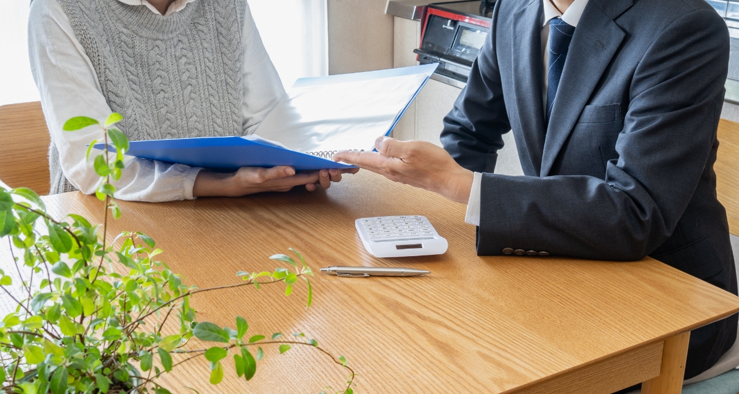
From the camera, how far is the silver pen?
1.17 meters

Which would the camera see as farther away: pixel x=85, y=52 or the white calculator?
pixel x=85, y=52

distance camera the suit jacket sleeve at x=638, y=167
1.21 meters

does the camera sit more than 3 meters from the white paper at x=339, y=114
no

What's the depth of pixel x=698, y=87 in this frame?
1.21 meters

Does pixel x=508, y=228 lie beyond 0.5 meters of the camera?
yes

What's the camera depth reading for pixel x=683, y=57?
1.22 meters

